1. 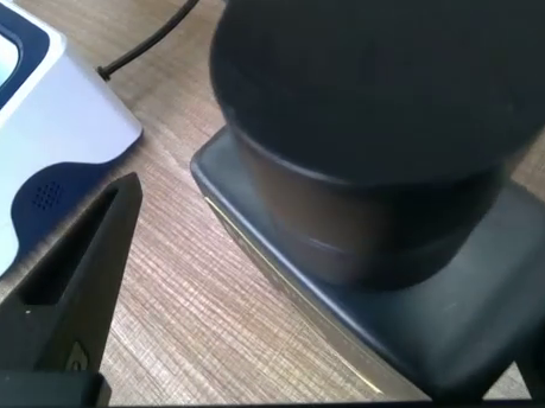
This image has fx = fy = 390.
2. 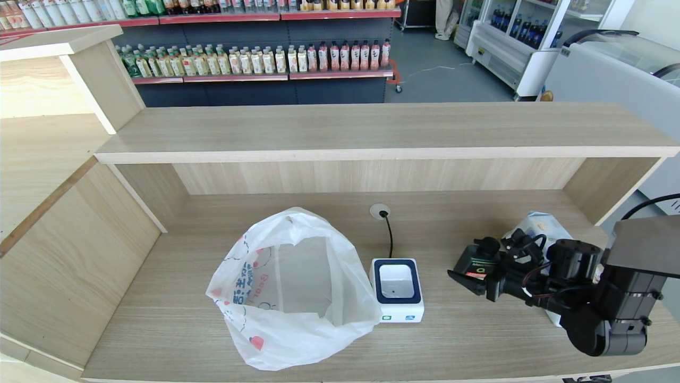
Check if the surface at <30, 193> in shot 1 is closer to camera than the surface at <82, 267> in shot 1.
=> no
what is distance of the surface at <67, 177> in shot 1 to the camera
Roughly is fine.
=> 17 centimeters
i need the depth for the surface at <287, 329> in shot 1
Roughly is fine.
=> 15 centimeters
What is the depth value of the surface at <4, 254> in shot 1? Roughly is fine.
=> 17 centimeters
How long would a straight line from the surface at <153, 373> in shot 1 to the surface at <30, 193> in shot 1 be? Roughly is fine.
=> 9 centimeters
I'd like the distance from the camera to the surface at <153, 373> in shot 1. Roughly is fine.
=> 15 centimeters
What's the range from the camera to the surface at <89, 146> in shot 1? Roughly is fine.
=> 17 centimeters
